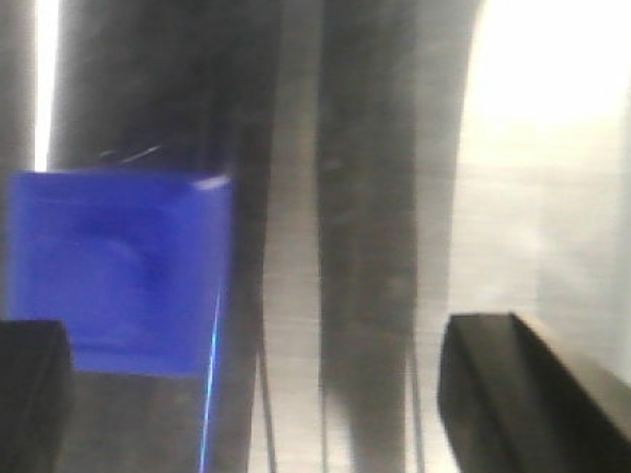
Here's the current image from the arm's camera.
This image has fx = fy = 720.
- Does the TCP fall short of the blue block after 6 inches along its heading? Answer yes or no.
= no
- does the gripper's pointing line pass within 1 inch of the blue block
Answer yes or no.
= no
